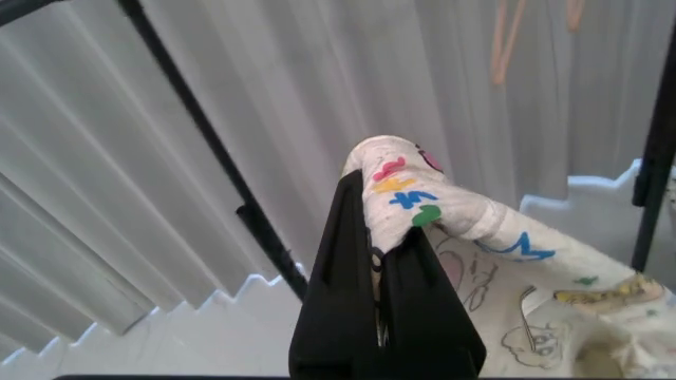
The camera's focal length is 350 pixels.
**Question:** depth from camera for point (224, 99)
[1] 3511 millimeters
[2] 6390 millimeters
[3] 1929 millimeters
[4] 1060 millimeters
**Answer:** 4

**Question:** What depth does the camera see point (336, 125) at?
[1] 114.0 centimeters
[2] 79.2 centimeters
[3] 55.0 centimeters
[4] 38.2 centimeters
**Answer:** 1

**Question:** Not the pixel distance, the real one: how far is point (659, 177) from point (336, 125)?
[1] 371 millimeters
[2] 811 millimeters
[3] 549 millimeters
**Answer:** 2

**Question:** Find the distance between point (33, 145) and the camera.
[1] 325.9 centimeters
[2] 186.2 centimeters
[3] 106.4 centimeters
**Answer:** 3

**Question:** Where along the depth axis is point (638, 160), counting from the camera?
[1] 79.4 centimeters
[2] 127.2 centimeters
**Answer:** 2

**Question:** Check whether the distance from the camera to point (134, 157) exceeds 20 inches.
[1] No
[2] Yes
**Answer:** 2

